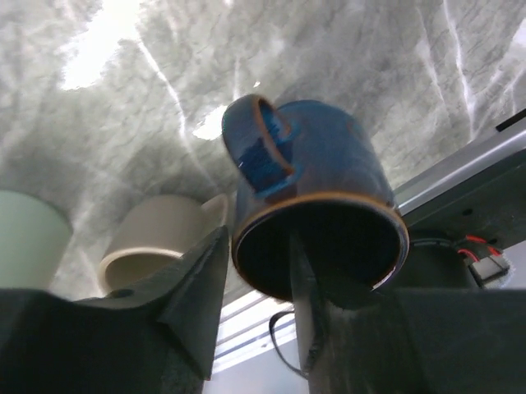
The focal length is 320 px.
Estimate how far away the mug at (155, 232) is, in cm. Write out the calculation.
Physical size ≈ 7.9 cm
Edges: (99, 264), (224, 194)
Size in the image = sqrt((224 - 99)^2 + (264 - 194)^2) = 143 px
Distance = focal length * physical size / size in the image = 320 * 7.9 / 143 = 17.7 cm
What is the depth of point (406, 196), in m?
0.205
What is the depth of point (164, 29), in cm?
14.0
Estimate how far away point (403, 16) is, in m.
0.137
